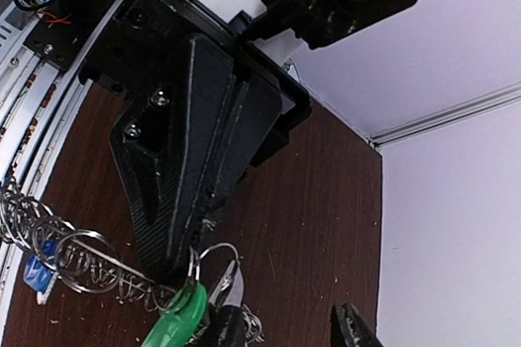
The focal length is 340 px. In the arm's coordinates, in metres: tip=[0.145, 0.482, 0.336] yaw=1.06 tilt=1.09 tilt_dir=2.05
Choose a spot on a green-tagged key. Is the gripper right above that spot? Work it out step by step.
Green-tagged key: pixel (173, 330)
Spot straight below the gripper: (71, 278)
Gap right in the picture ≈ -0.032 m (measured parallel to the ground, though from here the point appears right of the landing spot)
Gap up in the picture ≈ -0.003 m
Picture right, in the arm's axes = (cos(yaw), sin(yaw)) = (cos(1.06), sin(1.06)) = (0.489, 0.872)
Picture up, in the arm's axes = (-sin(yaw), cos(yaw)) = (-0.872, 0.489)
Move = gap right × picture right + gap up × picture up = -0.032 × (0.489, 0.872) + (-0.003) × (-0.872, 0.489) = (-0.013, -0.029) m
Target = tip + move = (0.145, 0.482) + (-0.013, -0.029) = (0.132, 0.453) m
Distance to move = √((-0.013)² + (-0.029)²) = 0.032 m
Lined up (within 0.02 m)? 0.032 ≥ 0.02, so no
